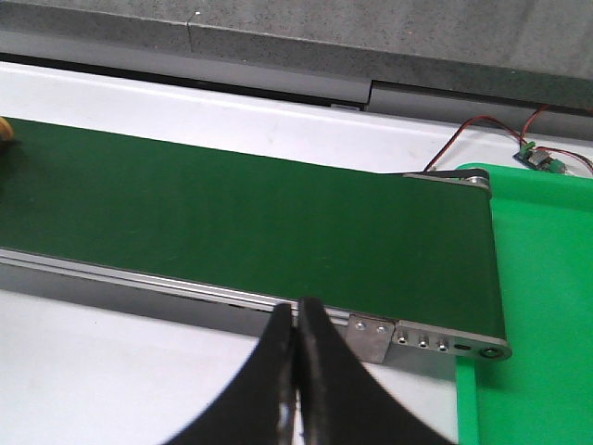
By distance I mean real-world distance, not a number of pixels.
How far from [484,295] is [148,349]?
0.268m

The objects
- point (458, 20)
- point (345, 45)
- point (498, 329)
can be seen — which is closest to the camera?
point (498, 329)

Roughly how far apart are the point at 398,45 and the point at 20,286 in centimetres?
45.8

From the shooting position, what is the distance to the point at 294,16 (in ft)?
1.847

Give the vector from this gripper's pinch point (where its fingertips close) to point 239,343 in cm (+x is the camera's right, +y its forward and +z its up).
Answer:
(-4.8, 26.7, -7.8)

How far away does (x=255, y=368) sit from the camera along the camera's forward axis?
8.1cm

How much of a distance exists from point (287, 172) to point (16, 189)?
0.766 ft

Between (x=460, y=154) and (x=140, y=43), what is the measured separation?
1.355 ft

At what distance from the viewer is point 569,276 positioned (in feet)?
1.421

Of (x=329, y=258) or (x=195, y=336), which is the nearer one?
(x=329, y=258)

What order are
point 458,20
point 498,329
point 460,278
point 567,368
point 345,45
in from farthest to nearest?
point 458,20
point 345,45
point 567,368
point 460,278
point 498,329

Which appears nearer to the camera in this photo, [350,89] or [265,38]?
[265,38]

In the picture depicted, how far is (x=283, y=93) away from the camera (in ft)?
1.990

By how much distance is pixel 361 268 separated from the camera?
0.355m

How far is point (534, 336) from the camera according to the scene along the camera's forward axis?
391 mm

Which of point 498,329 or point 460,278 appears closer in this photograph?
point 498,329

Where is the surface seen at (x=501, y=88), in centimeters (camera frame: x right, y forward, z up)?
(23.6, 52.2, 14.0)

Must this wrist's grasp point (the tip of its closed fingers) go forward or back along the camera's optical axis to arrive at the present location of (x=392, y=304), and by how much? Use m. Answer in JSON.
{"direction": "forward", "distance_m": 0.218}

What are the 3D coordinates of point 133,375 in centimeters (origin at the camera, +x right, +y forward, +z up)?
(-12.6, 36.3, -12.9)

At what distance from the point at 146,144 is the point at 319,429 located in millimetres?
410

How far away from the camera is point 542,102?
20.68 inches

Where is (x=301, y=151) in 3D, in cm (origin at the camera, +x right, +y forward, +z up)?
(1.0, 54.0, 7.1)

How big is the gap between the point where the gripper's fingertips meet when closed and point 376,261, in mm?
250

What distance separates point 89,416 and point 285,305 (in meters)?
0.306

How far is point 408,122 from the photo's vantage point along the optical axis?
0.581 meters

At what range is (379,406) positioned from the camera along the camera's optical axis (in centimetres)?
6.9

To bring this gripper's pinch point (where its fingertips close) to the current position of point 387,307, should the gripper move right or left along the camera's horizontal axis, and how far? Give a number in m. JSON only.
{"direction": "right", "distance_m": 0.066}
